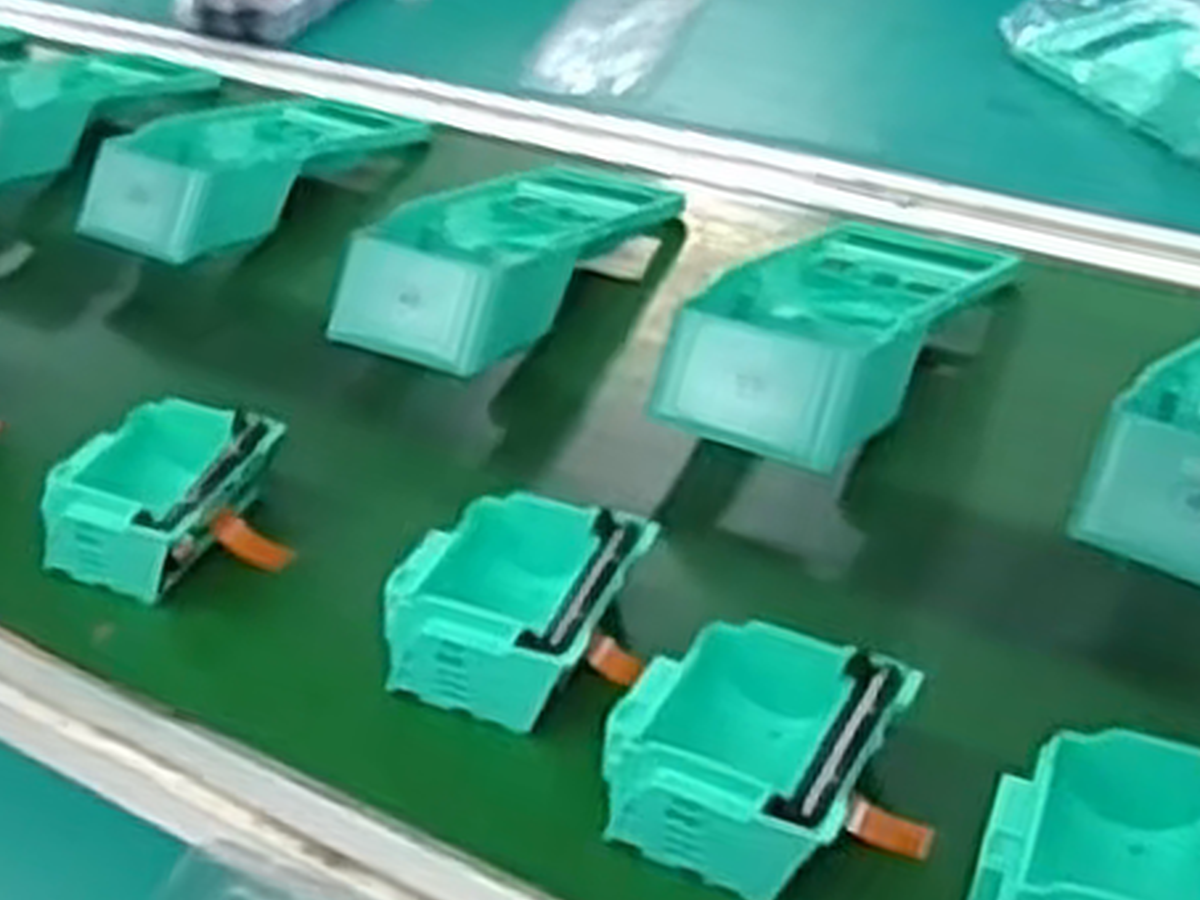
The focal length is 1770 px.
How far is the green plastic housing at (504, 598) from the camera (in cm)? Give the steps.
Edges: (559, 500), (437, 708)
Actual span ≈ 8.2 cm
Span in pixels = √((559 - 437)² + (708 - 500)²) = 241 px
Depth = focal length · actual span / span in pixels = 1770 · 8.2 / 241 = 60.2 cm
